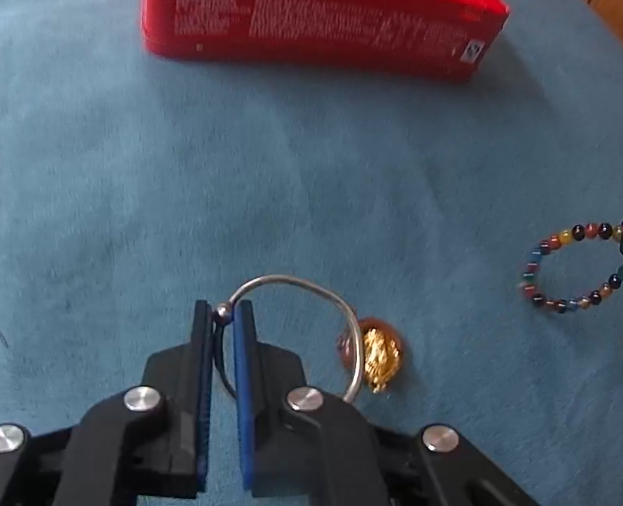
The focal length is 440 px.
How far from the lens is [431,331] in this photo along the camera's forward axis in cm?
20.8

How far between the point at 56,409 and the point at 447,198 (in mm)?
225

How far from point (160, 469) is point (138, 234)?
133 millimetres

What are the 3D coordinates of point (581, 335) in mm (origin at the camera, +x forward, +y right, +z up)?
(242, 177, -56)

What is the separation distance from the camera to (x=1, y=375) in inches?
5.38

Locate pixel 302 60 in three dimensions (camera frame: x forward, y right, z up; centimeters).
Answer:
(26.0, -0.2, 12.1)

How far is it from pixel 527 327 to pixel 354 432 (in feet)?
0.632

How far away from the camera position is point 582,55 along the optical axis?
0.448 m

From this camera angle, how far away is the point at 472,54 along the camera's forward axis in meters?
0.285

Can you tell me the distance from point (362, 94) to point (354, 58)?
2.7 cm

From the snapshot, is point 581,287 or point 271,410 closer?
point 271,410

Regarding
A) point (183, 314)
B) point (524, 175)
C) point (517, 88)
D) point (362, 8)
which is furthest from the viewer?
point (517, 88)

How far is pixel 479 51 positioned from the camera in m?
0.284

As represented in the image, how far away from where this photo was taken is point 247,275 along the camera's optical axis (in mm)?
190

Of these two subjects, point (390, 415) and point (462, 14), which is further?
point (462, 14)

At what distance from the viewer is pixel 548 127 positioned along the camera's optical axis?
326 millimetres

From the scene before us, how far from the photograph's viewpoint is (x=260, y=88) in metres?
0.241

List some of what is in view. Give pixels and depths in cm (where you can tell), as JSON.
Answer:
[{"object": "bead bracelet", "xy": [551, 273]}, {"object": "open red tin", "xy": [320, 22], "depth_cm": 23.5}, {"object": "thin silver bangle", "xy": [314, 289]}]
